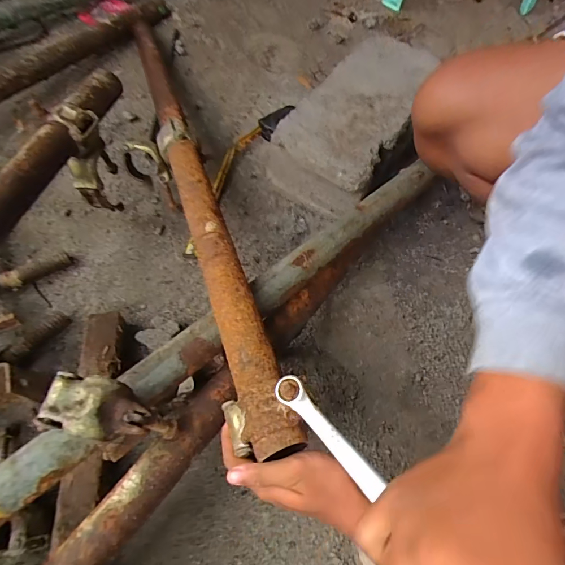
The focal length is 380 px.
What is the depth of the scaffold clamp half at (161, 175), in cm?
64.1
